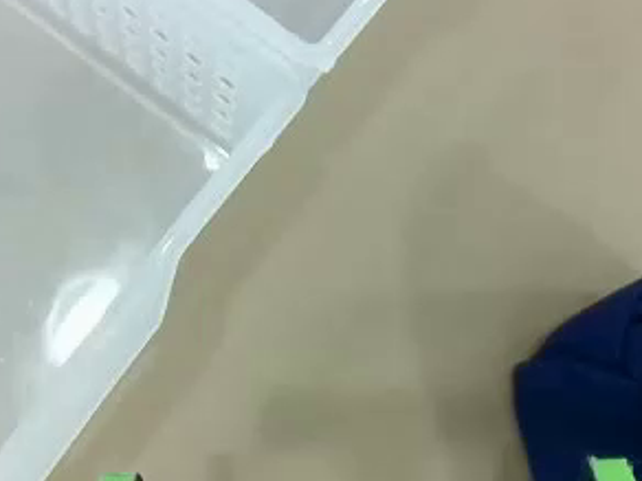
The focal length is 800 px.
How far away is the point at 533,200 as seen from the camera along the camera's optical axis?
0.280m

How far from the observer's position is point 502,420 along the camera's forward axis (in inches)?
10.45

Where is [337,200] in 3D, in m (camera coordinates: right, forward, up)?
(0.006, 0.271, 0.013)

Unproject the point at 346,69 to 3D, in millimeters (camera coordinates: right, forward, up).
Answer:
(9, 280, 61)

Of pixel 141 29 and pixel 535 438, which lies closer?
pixel 141 29

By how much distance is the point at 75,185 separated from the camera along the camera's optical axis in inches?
10.21

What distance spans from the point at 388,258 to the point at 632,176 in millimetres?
101

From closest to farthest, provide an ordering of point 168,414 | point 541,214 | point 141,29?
point 141,29 < point 168,414 < point 541,214

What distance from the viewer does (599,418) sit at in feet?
0.744

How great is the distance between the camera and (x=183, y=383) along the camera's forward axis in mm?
256

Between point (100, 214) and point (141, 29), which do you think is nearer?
point (141, 29)

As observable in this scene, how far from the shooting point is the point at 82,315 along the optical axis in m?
0.252

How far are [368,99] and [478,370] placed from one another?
10.2 cm

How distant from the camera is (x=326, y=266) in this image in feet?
0.877

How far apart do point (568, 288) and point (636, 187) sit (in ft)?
0.162

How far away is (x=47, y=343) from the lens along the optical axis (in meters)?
0.249

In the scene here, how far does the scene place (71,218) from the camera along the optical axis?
25.7 centimetres

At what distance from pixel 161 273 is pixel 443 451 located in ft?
0.412

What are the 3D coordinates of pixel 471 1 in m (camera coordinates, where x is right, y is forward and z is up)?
(0.056, 0.290, 0.091)

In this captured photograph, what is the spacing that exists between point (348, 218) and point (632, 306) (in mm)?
100

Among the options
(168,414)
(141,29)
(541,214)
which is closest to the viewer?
(141,29)

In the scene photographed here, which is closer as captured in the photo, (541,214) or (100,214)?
(100,214)

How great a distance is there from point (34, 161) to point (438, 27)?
0.500ft
